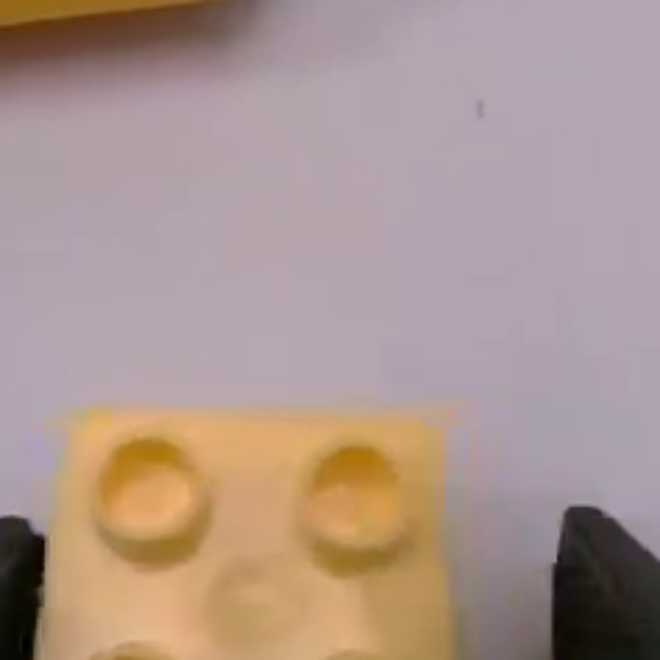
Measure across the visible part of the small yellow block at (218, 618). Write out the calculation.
Physical span ≈ 3.1 cm
Edge pixels: (40, 618), (455, 618)
Span in pixels = 455 − 40 = 415 px
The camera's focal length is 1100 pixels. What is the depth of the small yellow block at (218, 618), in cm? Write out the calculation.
Depth = focal length × physical span ÷ span in pixels = 1100 × 3.1 ÷ 415 = 8.2 cm
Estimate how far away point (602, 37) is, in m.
0.144
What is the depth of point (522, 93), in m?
0.139
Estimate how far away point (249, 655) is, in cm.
7.9
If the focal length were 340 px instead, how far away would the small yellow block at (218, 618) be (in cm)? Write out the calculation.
Depth = focal length × physical span ÷ span in pixels = 340 × 3.1 ÷ 415 = 2.5 cm
